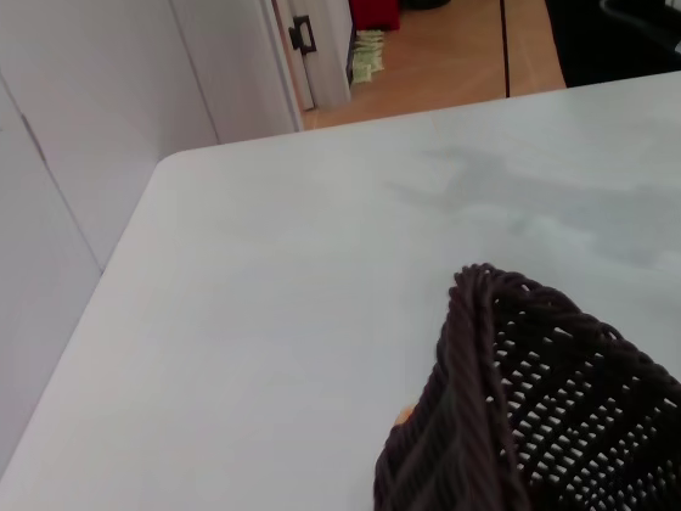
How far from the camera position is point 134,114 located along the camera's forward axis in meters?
0.811

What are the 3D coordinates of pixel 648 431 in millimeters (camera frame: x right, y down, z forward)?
(152, 87, 370)

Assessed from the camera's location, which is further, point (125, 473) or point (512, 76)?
point (512, 76)

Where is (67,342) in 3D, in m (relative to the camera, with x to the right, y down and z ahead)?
(-0.228, 0.073, 0.624)

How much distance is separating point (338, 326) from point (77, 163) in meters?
0.286

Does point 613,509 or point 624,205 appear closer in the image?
point 613,509

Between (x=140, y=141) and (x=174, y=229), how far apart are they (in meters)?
0.131

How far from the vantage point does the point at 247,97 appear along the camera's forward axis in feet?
4.266

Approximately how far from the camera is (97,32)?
0.743 meters

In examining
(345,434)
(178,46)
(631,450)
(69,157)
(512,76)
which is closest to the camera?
(631,450)

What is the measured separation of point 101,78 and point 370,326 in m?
0.385

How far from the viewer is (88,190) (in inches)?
26.96

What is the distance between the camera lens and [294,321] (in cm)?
59.6

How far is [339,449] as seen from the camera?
1.586 feet

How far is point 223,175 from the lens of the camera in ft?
2.685

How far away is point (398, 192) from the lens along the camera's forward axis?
2.339 feet

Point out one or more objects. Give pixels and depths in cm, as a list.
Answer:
- basket [534,417]: 40.0 cm

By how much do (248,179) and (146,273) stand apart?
163 mm
